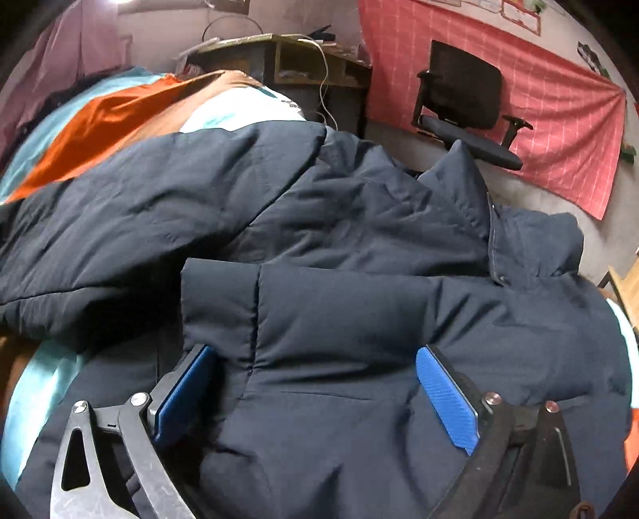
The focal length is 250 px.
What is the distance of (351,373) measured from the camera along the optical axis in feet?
0.356

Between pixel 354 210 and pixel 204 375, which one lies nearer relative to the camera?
pixel 204 375

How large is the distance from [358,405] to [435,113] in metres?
1.453

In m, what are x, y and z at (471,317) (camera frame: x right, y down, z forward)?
(0.093, 0.024, 0.123)

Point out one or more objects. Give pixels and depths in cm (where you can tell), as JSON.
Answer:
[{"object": "red grid-patterned cloth", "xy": [559, 120]}, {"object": "cluttered wooden desk", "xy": [280, 56]}, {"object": "black office chair", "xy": [467, 104], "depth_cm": 84.9}, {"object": "jacket", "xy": [340, 319], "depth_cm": 10.9}]

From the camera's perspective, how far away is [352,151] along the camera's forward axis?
18.8 centimetres

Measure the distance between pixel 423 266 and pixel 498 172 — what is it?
63.51 inches

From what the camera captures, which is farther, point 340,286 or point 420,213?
point 420,213

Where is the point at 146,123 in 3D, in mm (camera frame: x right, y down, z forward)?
(-287, -261, 278)

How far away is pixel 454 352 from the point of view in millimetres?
118

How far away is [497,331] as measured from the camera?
0.119m

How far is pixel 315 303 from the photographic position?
0.111 metres

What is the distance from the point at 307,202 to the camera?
0.469 ft

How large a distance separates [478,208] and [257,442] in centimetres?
25.4

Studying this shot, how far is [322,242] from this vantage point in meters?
0.141

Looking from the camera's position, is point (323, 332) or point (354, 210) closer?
point (323, 332)

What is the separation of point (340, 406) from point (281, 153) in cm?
16.3

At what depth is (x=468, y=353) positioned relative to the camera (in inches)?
4.55
